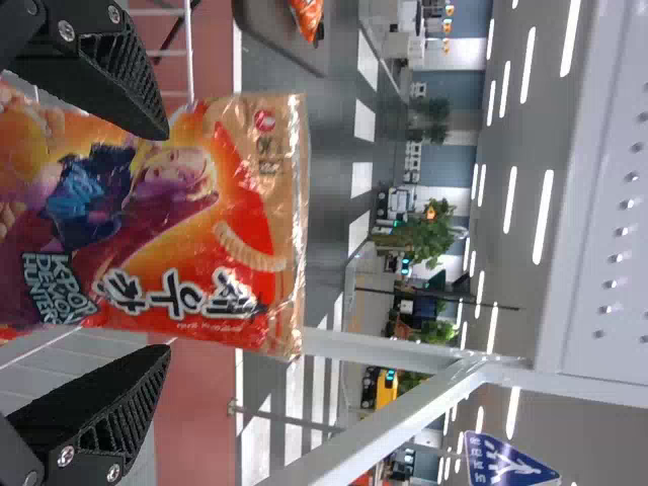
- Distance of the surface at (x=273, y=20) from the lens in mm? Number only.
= 1063
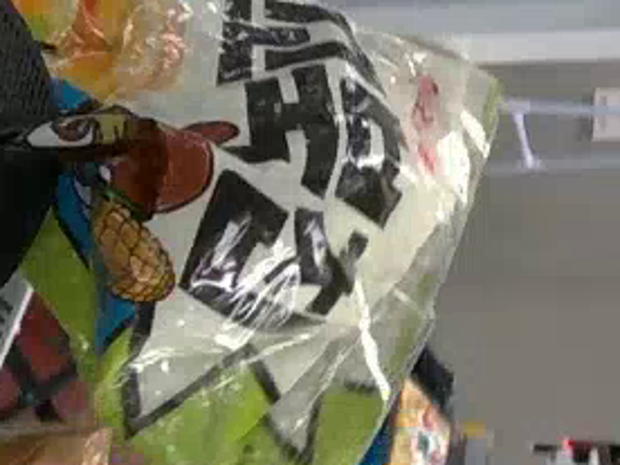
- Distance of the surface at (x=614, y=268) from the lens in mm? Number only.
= 1503
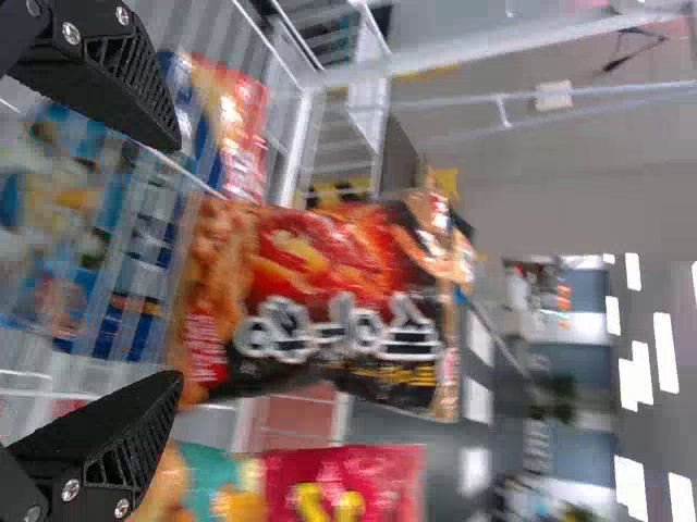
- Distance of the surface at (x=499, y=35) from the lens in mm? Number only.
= 379
